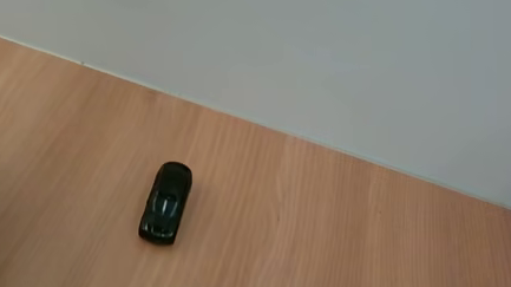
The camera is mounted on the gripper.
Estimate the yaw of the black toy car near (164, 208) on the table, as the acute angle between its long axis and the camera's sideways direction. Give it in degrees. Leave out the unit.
81
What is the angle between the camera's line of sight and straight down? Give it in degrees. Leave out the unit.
45
